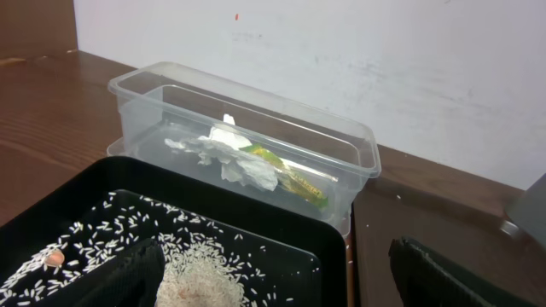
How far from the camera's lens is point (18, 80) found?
47.0cm

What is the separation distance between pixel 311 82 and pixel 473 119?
338 millimetres

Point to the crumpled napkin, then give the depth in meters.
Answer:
(226, 153), 0.318 meters

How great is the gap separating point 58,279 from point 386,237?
0.351 metres

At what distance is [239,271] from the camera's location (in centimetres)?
26.8

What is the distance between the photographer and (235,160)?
32.0 cm

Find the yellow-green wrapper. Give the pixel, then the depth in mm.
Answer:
(294, 178), 310 mm

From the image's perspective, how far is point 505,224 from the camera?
46.3 cm

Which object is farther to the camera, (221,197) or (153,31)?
(153,31)

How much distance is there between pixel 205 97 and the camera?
1.420ft

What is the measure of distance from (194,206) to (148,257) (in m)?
0.232

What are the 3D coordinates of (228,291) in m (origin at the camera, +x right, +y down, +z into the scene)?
(-0.043, 0.124, 0.249)

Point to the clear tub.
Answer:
[248, 106]

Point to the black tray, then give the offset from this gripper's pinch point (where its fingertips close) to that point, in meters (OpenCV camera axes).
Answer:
[328, 234], offset (0.058, 0.054, 0.202)

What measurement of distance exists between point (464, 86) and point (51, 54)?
86.0cm

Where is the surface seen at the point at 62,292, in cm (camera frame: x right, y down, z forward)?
(-4.8, 3.1, 6.2)

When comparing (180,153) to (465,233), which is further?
(465,233)

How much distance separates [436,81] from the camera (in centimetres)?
54.0

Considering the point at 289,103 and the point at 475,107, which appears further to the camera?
the point at 475,107

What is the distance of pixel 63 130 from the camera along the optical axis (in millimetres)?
389

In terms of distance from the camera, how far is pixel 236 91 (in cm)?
42.0
